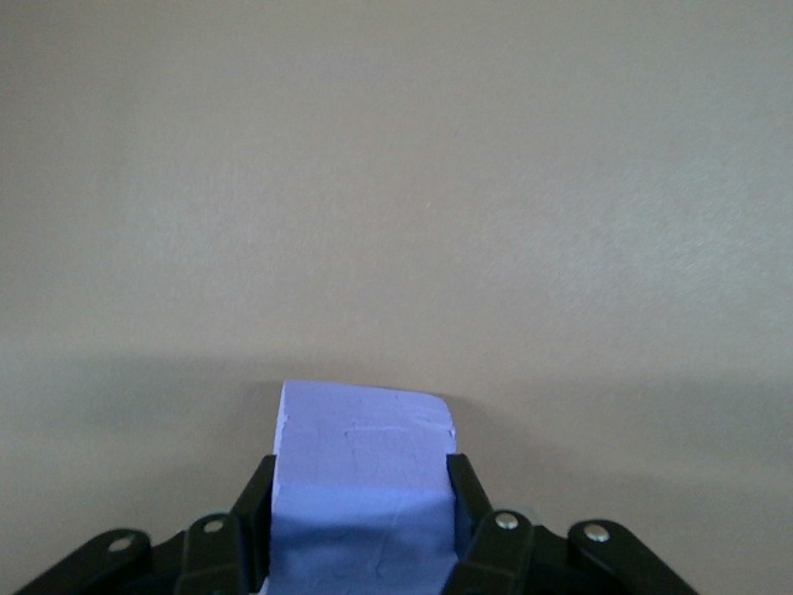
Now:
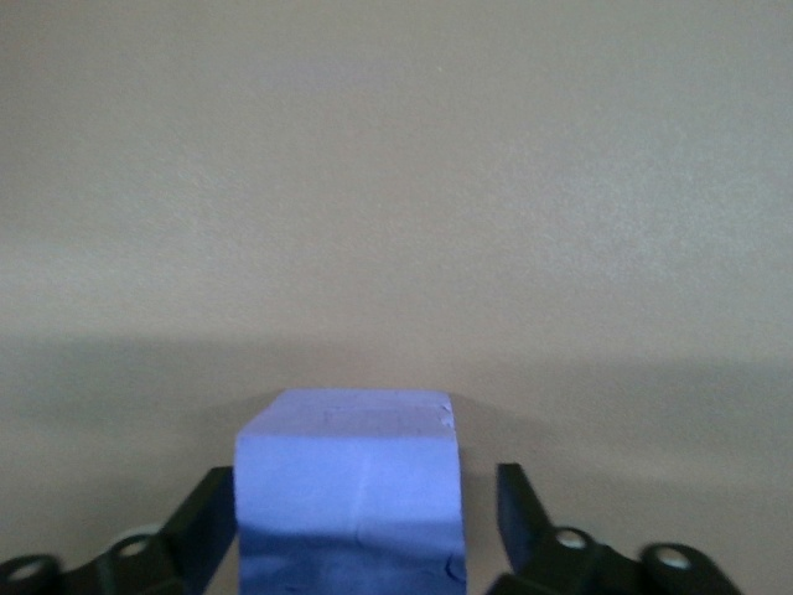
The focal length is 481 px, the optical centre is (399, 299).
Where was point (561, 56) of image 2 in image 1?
[536, 193]
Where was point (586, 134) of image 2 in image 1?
[558, 260]
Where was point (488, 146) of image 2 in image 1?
[473, 271]
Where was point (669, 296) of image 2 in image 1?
[635, 402]
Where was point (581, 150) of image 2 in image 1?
[554, 274]
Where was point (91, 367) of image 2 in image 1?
[131, 458]
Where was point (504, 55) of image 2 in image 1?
[486, 192]
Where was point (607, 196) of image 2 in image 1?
[578, 314]
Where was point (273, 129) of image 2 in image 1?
[288, 256]
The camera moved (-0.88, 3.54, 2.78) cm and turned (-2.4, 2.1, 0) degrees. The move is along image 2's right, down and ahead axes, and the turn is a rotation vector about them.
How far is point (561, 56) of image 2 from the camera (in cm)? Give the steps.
Same point in image 1: (536, 193)
Lens distortion: small
With the camera's turn undone = (536, 193) rotated by (2.4, -2.1, 0) degrees = (518, 173)
Parallax in y = 173 - 56 = 117 px
Pixels from centre = 173 - 299 = -126 px
Depth = (focal length * move down - pixels from centre * move ahead) / parallax = (481 * 3.54 - (-126) * 2.78) / 117 = (1702.74 - (-350.28)) / 117 = 2053.02 / 117 = 17.5 cm
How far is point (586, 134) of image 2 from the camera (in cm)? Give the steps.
Same point in image 1: (558, 260)
Lens distortion: small
With the camera's turn undone = (558, 260) rotated by (2.4, -2.1, 0) degrees = (539, 240)
Parallax in y = 240 - 134 = 106 px
Pixels from centre = 240 - 299 = -59 px
Depth = (focal length * move down - pixels from centre * move ahead) / parallax = (481 * 3.54 - (-59) * 2.78) / 106 = (1702.74 - (-164.02)) / 106 = 1866.76 / 106 = 17.6 cm
